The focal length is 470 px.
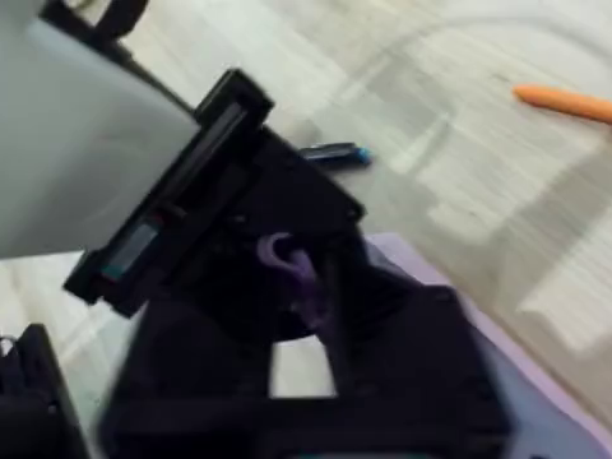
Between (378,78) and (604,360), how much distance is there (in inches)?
8.71

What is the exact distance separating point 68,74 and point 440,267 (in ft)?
0.77

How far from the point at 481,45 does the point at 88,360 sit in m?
0.42

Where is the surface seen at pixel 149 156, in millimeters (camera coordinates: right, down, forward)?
(-48, -22, 141)

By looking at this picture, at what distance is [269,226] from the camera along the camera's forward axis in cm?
18.8

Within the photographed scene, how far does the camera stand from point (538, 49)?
0.28 meters

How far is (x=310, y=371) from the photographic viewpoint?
0.31 meters

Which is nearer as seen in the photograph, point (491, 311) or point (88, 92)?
point (88, 92)

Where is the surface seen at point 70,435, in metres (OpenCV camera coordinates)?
(-0.208, 0.182, 0.410)

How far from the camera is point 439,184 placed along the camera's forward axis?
0.963 feet

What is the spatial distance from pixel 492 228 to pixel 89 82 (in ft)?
0.76

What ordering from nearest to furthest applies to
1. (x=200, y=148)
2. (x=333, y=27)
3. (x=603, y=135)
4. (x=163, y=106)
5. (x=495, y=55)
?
(x=163, y=106) → (x=200, y=148) → (x=603, y=135) → (x=495, y=55) → (x=333, y=27)

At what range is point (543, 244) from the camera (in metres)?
0.26

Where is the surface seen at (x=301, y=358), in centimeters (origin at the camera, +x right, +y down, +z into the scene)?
(-0.3, 8.8, 31.8)

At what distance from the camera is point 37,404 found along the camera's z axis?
0.41 metres

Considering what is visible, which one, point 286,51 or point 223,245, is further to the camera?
point 286,51

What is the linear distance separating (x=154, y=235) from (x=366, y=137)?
198 millimetres

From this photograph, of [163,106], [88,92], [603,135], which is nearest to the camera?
[88,92]

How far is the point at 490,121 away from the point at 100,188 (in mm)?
235

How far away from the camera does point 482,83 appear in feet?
0.96

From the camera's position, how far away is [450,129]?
29.7 centimetres

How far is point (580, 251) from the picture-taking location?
246 millimetres

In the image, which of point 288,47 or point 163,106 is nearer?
point 163,106
